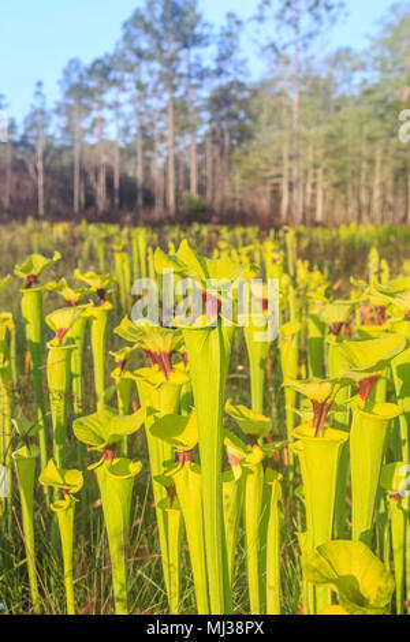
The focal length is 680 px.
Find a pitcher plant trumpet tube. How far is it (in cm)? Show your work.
Location: (36, 331)
Edge pixels: (33, 254), (41, 465)
Apparent size = √((41 - 33)² + (465 - 254)²) = 211 px
Actual size ≈ 52.3 cm
Depth = focal length × actual size / apparent size = 680 × 52.3 / 211 = 168.5 cm
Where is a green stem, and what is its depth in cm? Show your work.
Location: (211, 448)
Edge pixels: (208, 328), (219, 612)
Apparent size = √((219 - 208)² + (612 - 328)²) = 284 px
Actual size ≈ 44.9 cm
Depth = focal length × actual size / apparent size = 680 × 44.9 / 284 = 107.5 cm
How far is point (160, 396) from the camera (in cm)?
124.2
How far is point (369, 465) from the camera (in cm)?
115.4
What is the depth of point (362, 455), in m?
1.155
